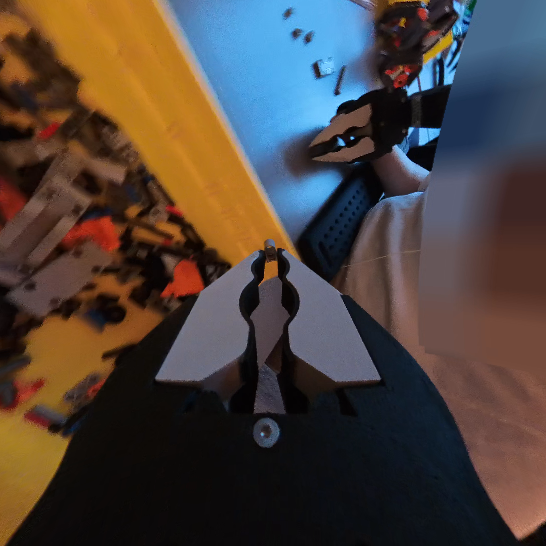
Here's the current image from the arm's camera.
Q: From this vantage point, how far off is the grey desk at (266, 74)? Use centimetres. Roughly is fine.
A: 31 cm.
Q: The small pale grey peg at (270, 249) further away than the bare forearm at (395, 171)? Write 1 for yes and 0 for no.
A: 0
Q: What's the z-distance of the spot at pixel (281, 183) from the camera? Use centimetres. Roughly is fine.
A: 34 cm.
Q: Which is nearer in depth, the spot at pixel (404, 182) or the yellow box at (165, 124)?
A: Going with the yellow box at (165, 124).
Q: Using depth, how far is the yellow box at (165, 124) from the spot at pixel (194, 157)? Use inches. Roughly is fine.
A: Looks like 1 in.
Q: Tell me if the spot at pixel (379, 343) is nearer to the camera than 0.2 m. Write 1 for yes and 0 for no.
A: 1
